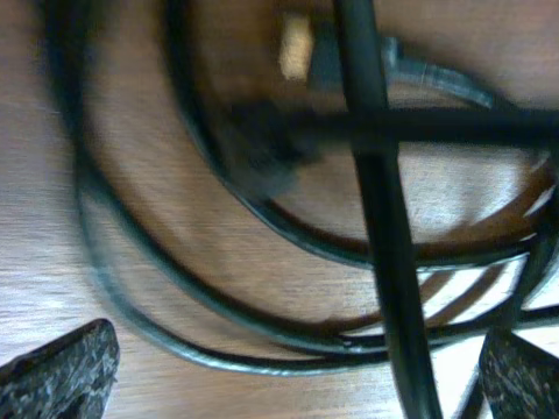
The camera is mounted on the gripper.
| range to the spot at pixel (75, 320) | 13 centimetres |
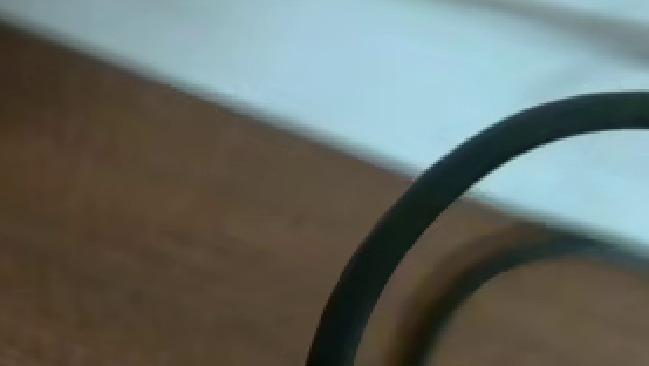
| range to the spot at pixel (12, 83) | 23 centimetres |
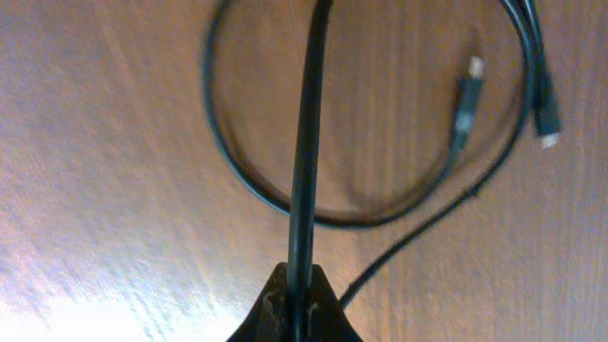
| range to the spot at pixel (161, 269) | 19 centimetres |
